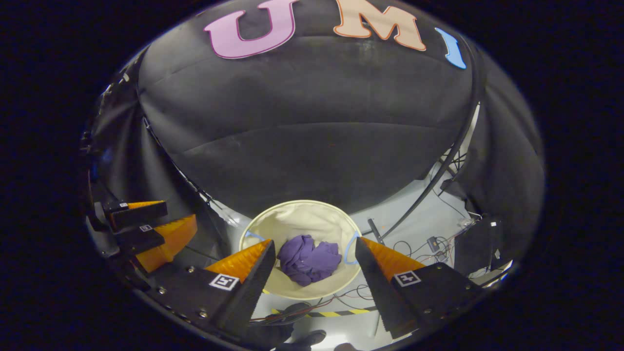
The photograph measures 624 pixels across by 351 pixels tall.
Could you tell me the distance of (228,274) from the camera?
8.2 cm

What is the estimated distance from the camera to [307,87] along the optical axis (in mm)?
379

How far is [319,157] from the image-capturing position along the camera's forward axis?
22.40 inches

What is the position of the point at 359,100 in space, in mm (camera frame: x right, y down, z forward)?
(144, -281, 417)

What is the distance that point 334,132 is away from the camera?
0.498 meters

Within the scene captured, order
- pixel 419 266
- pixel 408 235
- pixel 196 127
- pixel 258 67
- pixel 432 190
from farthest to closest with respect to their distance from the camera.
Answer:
pixel 432 190 → pixel 408 235 → pixel 196 127 → pixel 258 67 → pixel 419 266

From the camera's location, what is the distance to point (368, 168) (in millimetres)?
642

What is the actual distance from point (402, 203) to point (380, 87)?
102.6 cm

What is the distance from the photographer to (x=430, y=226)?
948 mm

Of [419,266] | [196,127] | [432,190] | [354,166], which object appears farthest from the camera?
[432,190]

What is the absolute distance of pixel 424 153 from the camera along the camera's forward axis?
1.979 ft

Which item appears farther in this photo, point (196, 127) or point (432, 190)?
point (432, 190)

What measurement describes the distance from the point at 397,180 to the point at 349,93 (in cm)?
58.1

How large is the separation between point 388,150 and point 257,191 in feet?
1.939

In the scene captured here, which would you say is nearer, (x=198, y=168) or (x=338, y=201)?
(x=198, y=168)

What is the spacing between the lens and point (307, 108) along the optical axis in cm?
42.7

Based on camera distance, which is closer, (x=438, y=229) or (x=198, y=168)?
(x=198, y=168)

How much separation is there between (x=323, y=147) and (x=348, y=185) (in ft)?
0.866

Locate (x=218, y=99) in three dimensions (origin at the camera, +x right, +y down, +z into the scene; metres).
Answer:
(-0.293, -0.282, 0.354)

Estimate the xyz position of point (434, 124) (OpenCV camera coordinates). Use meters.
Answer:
(0.519, -0.269, 0.474)

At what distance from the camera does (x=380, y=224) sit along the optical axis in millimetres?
1011

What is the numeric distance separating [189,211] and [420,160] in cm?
111.1

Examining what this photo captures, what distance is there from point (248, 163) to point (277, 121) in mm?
214
